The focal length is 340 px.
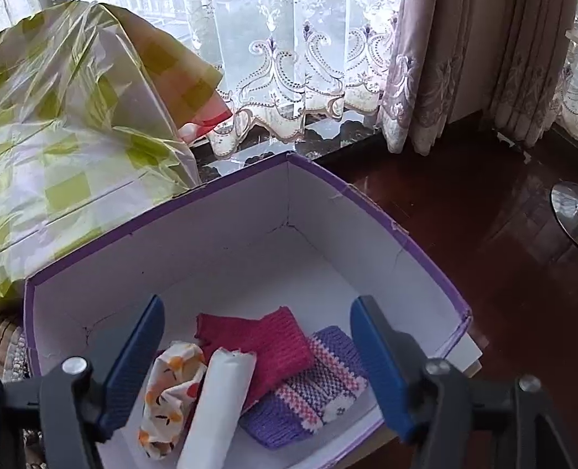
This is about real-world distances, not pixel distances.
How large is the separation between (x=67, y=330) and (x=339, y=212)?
11.76 inches

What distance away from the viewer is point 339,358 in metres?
0.290

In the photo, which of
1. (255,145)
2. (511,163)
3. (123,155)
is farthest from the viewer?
(511,163)

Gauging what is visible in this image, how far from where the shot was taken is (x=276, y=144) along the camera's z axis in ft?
3.824

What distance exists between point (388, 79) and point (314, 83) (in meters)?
0.268

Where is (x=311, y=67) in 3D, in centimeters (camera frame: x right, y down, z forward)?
(8.1, -53.0, 99.5)

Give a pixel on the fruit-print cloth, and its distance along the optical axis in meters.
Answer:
(167, 398), 0.248 meters

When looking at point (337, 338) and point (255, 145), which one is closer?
point (337, 338)

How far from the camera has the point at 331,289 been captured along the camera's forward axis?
0.371 meters

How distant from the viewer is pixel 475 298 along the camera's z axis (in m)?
0.938

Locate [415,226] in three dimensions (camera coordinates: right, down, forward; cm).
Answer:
(43.3, -2.3, 110.9)

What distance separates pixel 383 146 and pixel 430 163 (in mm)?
216

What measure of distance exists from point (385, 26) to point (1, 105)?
1138mm

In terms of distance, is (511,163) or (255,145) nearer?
(255,145)

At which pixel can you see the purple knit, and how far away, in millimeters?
(308, 389), 276 millimeters

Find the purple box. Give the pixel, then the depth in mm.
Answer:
(396,252), 289 mm

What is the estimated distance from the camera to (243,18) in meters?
0.774

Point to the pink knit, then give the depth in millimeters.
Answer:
[269,346], 300 millimeters

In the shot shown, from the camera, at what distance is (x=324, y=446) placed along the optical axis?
0.259m

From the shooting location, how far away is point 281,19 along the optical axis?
807mm

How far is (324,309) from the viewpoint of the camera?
1.172 feet
